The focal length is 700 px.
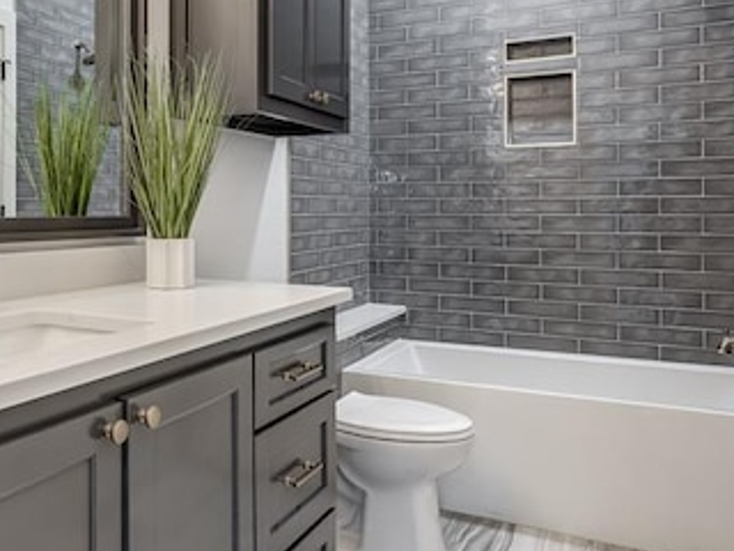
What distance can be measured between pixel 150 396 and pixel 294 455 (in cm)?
58

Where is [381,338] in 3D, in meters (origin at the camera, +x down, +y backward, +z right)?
(0.29, -3.43, 0.04)

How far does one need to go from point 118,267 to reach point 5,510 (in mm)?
1086

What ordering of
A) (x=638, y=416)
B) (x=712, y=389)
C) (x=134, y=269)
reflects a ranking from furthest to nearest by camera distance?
1. (x=712, y=389)
2. (x=638, y=416)
3. (x=134, y=269)

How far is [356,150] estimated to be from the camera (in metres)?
3.58

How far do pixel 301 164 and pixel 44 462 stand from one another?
7.23 ft

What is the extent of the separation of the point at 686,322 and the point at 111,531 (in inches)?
115

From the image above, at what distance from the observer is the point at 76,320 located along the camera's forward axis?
133cm

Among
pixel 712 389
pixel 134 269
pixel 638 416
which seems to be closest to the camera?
pixel 134 269

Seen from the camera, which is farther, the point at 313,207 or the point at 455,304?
the point at 455,304

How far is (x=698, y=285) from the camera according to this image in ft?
10.9

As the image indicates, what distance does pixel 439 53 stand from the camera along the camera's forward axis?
141 inches

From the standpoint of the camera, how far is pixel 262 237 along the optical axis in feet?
8.51

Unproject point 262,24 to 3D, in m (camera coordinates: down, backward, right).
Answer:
(-0.70, -1.89, -0.29)

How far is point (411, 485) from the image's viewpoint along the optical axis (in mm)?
2393

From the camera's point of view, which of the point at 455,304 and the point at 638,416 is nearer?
the point at 638,416

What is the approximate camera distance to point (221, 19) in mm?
1906

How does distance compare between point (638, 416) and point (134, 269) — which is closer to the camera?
point (134, 269)

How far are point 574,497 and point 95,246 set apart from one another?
195 cm

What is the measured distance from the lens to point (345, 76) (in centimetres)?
243

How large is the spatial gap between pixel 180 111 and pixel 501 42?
2.12m

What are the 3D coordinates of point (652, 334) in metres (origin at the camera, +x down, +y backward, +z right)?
(0.23, -3.40, 1.20)

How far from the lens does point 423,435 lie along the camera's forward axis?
2.29 m
